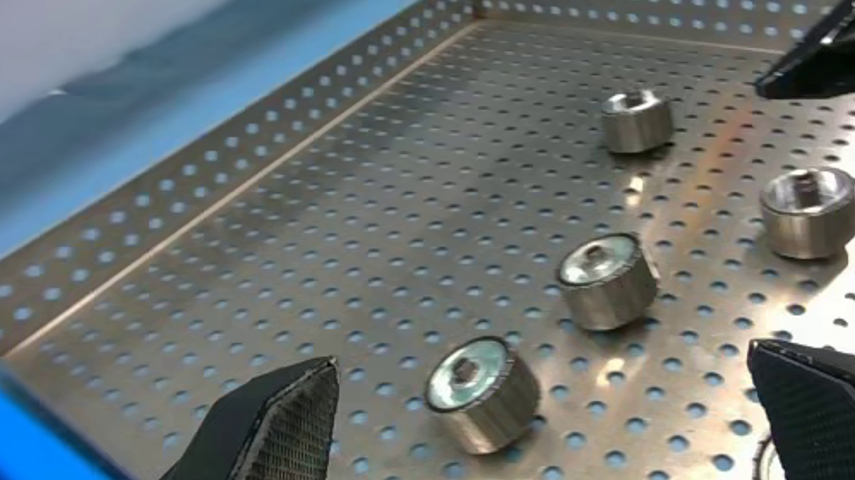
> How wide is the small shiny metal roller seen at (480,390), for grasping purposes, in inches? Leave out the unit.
1.3
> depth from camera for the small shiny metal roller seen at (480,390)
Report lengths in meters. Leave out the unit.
0.224
